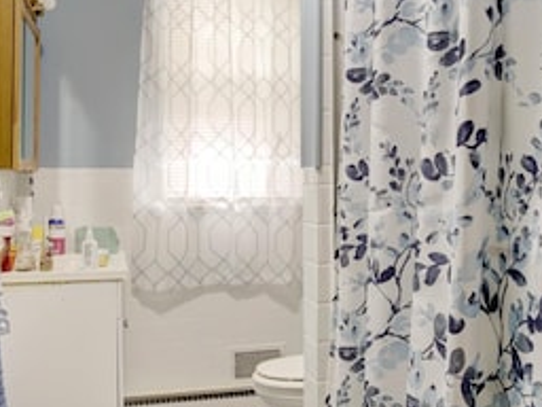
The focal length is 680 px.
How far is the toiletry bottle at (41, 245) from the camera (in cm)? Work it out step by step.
Endpoints: (40, 225), (45, 270)
Actual size ≈ 18.2 cm
Size in the image = √((45 - 40)² + (270 - 225)²) = 45 px
Distance from the camera = focal length · actual size / size in the image = 680 · 18.2 / 45 = 275.0 cm
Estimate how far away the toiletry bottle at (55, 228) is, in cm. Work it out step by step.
Endpoints: (55, 206), (58, 255)
Actual size ≈ 22.1 cm
Size in the image = √((58 - 55)² + (255 - 206)²) = 49 px
Distance from the camera = focal length · actual size / size in the image = 680 · 22.1 / 49 = 306.7 cm
